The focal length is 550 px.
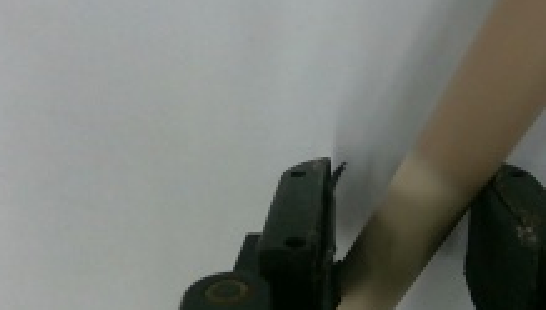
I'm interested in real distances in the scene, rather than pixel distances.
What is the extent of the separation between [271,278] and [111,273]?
81mm

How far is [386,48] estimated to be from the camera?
4.14 inches

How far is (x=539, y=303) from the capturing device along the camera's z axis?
6.5cm

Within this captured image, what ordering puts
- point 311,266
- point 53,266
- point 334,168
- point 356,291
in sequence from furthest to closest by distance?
point 53,266, point 334,168, point 356,291, point 311,266

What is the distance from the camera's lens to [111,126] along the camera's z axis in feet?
0.425

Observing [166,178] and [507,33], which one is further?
[166,178]

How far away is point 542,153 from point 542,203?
3.1 cm

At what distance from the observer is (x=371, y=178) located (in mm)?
113

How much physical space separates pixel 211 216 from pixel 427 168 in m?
0.060

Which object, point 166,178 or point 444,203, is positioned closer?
point 444,203

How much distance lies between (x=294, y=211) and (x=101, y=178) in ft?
0.227

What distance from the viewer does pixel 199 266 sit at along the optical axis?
0.432ft

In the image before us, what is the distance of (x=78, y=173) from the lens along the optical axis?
136 mm

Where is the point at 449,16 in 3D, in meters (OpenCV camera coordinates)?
(0.034, -0.026, 0.100)

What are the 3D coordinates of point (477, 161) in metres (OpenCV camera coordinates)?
(0.031, 0.001, 0.079)

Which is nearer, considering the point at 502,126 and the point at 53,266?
the point at 502,126

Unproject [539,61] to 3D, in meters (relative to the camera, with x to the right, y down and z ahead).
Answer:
(0.036, -0.013, 0.069)

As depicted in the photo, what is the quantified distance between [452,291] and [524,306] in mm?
48

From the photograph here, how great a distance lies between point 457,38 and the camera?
10.0 centimetres

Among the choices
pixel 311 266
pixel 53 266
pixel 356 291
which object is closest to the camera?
pixel 311 266

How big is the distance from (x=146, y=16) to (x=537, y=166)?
86mm

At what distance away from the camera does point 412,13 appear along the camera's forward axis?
10.2cm

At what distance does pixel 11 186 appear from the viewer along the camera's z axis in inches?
5.62
